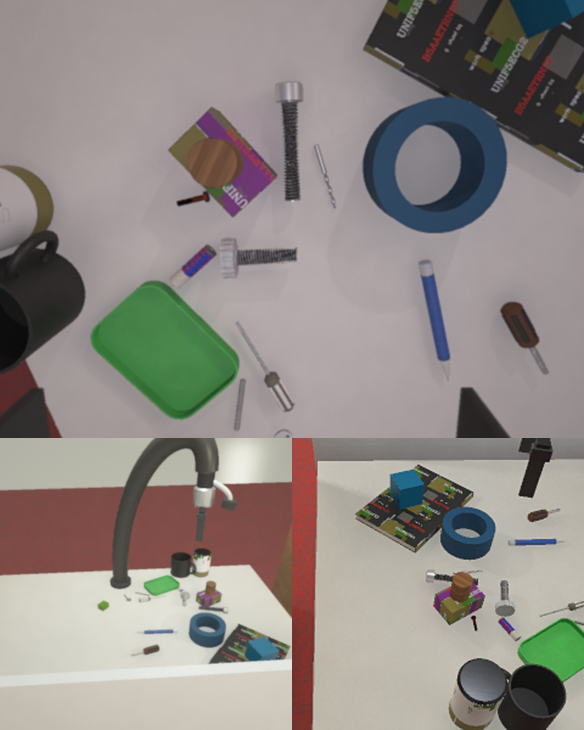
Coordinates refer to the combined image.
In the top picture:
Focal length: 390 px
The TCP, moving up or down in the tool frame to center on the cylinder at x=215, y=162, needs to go 0.061 m up.
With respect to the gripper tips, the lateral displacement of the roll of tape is 0.170 m right.
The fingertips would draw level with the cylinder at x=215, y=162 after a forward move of 0.205 m.
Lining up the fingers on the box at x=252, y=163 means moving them 0.025 m left and 0.059 m up.
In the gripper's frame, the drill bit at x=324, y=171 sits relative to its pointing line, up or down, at 0.050 m up.
